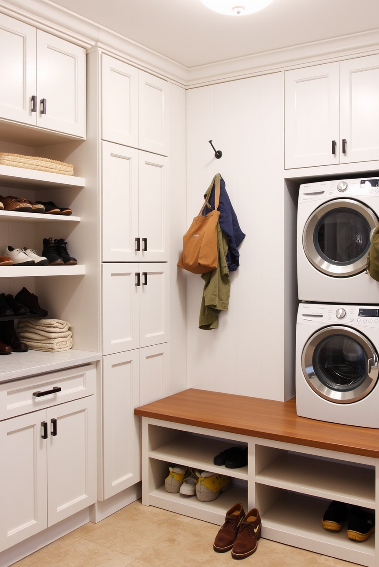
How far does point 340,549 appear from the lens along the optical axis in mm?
2421

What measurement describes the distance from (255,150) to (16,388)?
6.31ft

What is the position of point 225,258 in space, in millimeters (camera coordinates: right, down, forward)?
(220, -149, 3171)

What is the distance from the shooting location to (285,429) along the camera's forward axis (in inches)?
103

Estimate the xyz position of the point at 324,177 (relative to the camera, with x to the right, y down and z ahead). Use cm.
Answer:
(79, -63, 308)

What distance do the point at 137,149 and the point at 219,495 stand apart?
2058mm

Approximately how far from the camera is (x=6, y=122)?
2452 millimetres

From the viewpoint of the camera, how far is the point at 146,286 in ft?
10.1

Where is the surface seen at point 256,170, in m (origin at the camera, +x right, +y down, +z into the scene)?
(0.40, -0.69, 3.18)

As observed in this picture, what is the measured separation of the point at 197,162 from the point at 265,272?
0.87 meters

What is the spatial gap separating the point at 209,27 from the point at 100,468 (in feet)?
7.82

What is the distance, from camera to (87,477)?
2.73 metres

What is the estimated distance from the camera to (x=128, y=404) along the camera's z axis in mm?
2989

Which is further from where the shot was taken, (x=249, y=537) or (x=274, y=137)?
(x=274, y=137)

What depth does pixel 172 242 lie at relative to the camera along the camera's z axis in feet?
10.9

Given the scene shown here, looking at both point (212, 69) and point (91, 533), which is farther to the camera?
point (212, 69)

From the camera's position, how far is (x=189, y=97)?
344 centimetres

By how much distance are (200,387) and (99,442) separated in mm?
864

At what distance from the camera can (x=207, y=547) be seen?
254 cm

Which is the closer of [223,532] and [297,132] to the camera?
[223,532]

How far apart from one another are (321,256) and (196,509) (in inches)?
60.7
